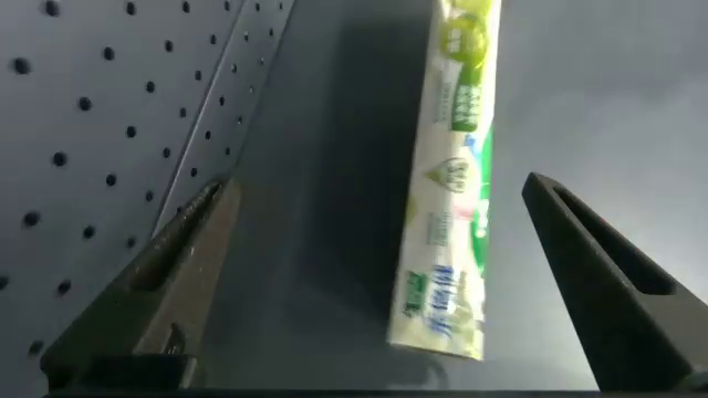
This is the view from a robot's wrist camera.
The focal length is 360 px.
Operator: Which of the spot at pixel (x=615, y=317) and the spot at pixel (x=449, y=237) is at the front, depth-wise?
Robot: The spot at pixel (x=615, y=317) is closer.
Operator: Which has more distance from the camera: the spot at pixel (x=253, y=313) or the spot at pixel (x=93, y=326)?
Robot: Farther: the spot at pixel (x=253, y=313)
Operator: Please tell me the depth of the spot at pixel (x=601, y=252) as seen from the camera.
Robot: That's 3.5 in.
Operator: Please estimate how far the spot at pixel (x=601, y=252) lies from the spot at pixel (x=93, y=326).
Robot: I'd say 4.5 in.
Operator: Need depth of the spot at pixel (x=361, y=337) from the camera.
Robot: Depth: 7.8 in.
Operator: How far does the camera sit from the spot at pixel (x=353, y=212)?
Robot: Estimated at 8.6 in.
